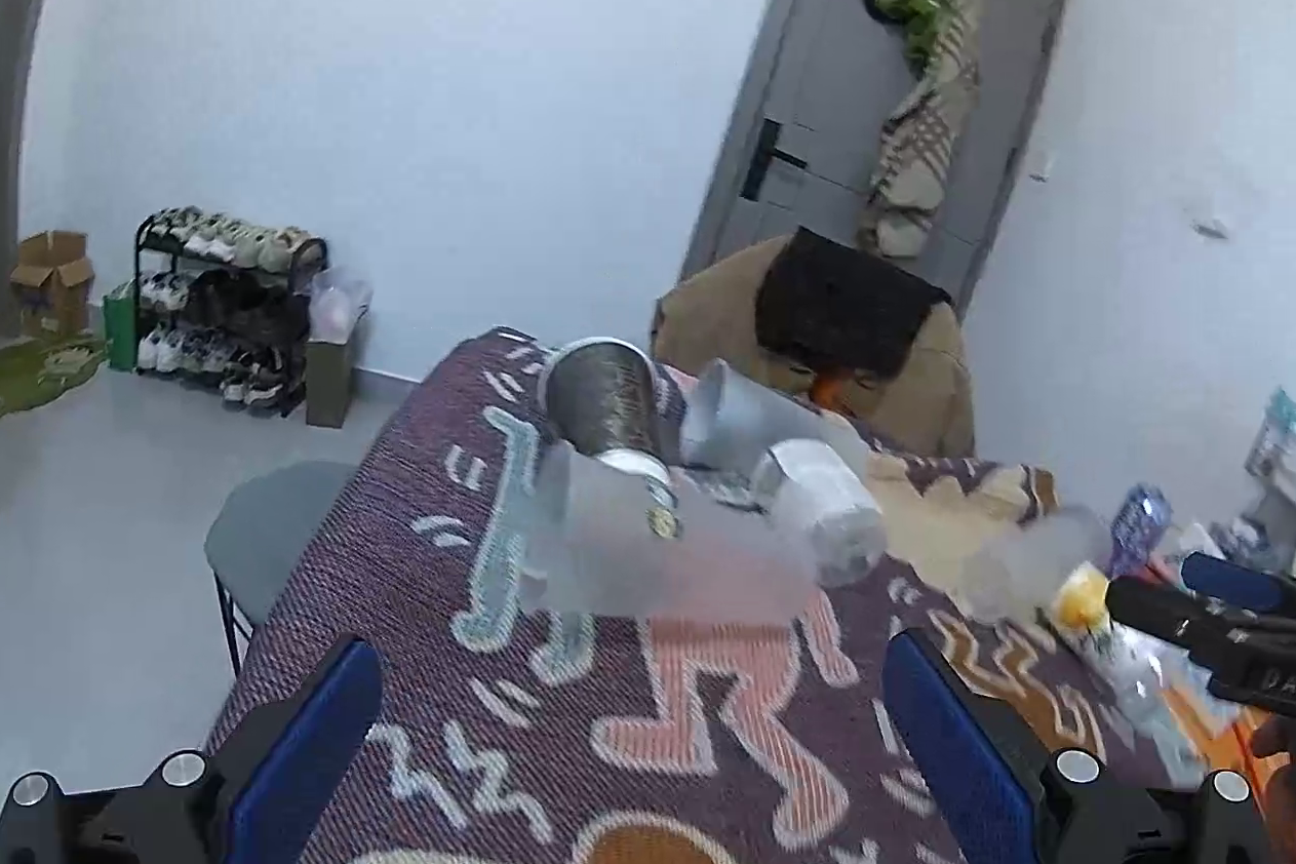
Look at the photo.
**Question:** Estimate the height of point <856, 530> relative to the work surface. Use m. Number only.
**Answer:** 0.043

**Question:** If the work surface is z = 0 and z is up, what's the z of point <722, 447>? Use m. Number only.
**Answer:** 0.030

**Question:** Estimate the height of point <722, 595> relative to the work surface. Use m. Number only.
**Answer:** 0.028

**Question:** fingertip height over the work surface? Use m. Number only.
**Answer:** 0.139

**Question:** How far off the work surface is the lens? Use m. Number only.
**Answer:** 0.231

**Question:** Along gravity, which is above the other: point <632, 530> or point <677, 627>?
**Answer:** point <632, 530>

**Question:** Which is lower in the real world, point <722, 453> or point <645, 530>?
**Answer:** point <722, 453>

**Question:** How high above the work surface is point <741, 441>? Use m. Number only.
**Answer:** 0.041

